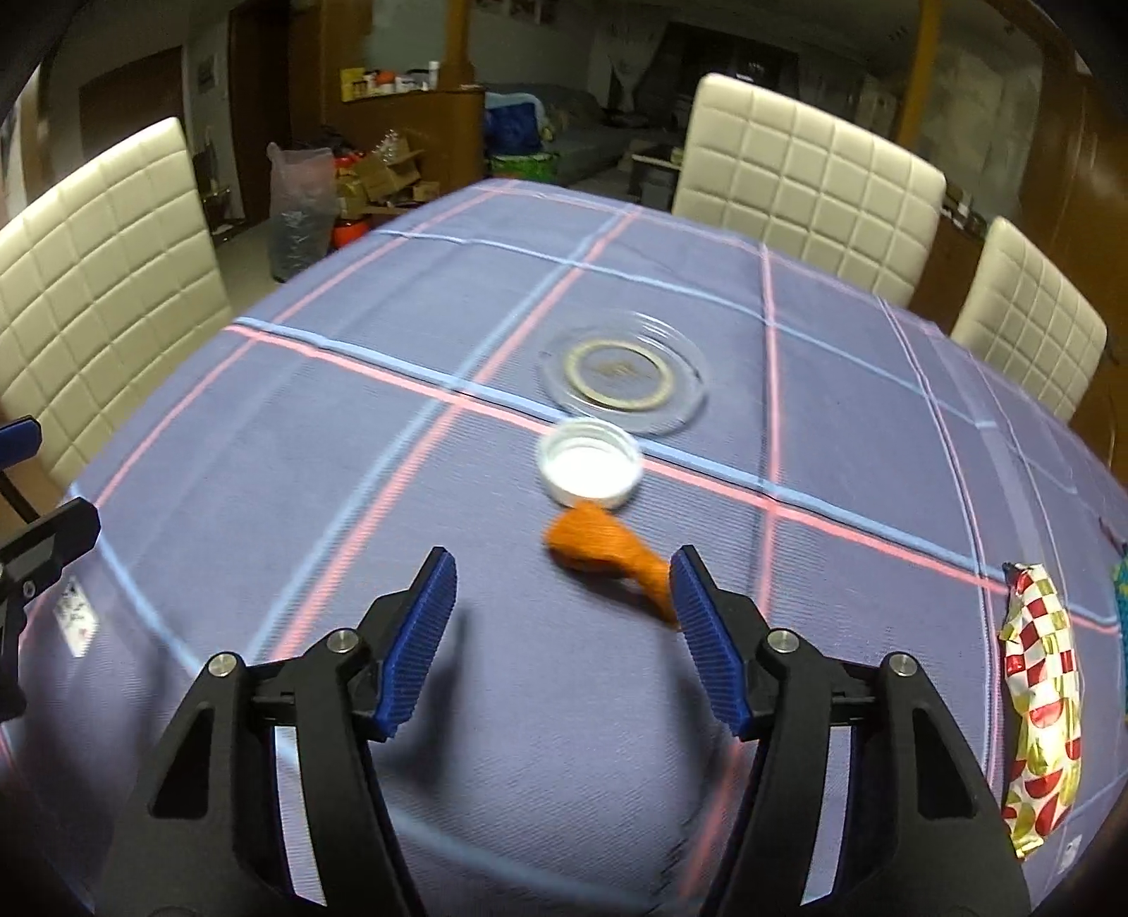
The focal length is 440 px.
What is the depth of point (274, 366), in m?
0.21
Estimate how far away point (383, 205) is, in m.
1.84
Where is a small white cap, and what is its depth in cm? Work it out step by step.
Pixel: (585, 460)
Endpoints: (537, 459), (642, 466)
Apparent size = √((642 - 537)² + (466 - 459)²) = 105 px
True size ≈ 4.1 cm
Distance = focal length · true size / apparent size = 440 · 4.1 / 105 = 17.2 cm
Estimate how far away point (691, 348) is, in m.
0.25
